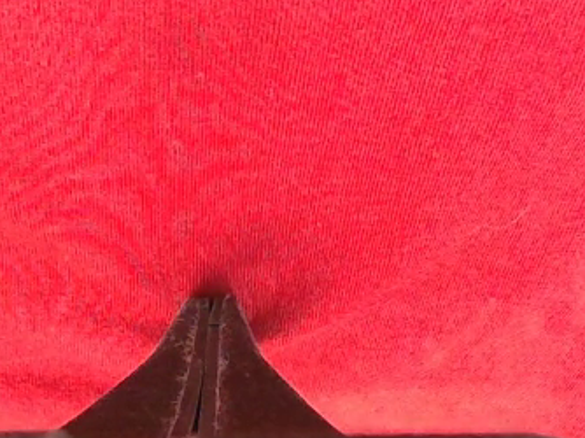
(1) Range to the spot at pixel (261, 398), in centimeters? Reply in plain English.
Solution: Seen from the camera, the spot at pixel (261, 398) lies at a depth of 9.0cm.
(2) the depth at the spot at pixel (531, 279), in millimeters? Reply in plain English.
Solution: The spot at pixel (531, 279) has a depth from the camera of 146mm.
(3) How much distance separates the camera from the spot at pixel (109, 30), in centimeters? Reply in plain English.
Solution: From where the picture was taken, the spot at pixel (109, 30) is about 10.4cm away.
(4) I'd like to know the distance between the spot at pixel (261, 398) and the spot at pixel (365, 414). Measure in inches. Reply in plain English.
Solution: The segment joining the spot at pixel (261, 398) and the spot at pixel (365, 414) has a length of 3.6in.
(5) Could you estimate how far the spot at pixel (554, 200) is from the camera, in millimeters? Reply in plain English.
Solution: The camera is separated from the spot at pixel (554, 200) by 133mm.
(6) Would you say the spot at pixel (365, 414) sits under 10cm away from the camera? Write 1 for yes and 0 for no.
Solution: 0
